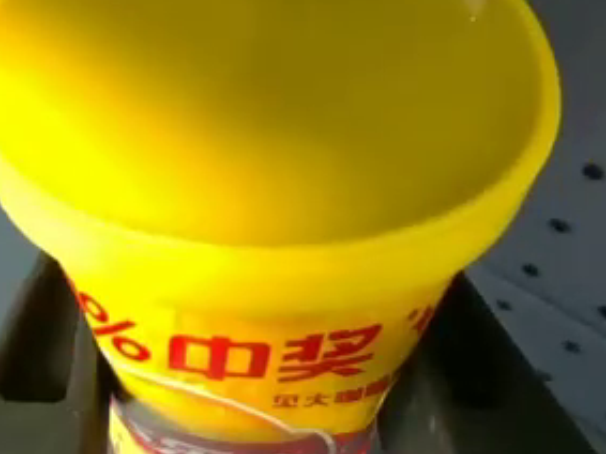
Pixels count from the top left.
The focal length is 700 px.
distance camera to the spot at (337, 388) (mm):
83
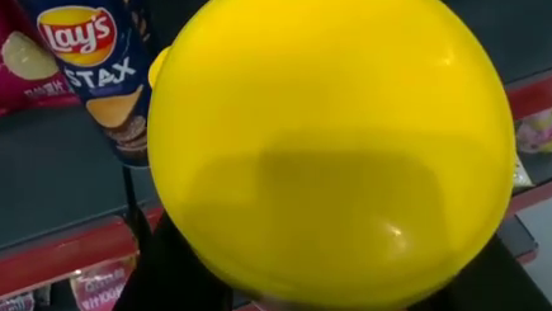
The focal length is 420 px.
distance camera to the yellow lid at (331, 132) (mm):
63
